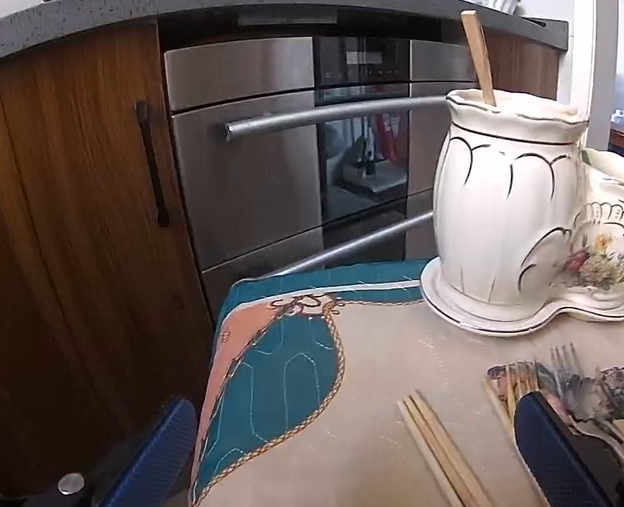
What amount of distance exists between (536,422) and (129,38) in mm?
472

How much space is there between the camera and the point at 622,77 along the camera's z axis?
2.40m

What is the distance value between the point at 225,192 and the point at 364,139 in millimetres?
237

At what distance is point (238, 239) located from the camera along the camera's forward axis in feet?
1.77

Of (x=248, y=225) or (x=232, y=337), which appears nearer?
(x=232, y=337)

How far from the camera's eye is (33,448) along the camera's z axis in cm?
42.8

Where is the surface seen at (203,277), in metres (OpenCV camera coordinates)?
(-0.148, 0.031, 0.529)

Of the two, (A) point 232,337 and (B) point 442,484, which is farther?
(A) point 232,337

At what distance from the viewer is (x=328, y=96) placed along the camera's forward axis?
53.5cm

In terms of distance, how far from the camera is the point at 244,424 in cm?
19.8

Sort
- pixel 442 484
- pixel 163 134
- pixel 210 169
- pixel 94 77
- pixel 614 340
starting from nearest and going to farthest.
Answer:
pixel 442 484
pixel 614 340
pixel 94 77
pixel 163 134
pixel 210 169

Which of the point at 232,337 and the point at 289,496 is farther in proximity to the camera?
the point at 232,337

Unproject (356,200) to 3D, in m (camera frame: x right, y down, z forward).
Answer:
(0.071, -0.087, 0.639)

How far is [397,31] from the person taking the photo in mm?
649

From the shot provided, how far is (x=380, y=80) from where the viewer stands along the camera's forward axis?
1.886 feet

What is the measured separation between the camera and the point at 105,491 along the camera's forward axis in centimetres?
6.3

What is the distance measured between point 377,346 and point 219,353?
10.9cm

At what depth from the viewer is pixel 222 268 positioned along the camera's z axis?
0.54 meters

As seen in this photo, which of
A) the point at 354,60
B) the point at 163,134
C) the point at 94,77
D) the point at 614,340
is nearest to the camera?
the point at 614,340

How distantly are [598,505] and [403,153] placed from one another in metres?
0.66

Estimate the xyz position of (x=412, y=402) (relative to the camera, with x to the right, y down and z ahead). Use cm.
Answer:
(5.5, 8.3, 20.5)

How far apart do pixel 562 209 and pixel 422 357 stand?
0.12 meters

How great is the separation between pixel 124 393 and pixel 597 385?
0.56 meters
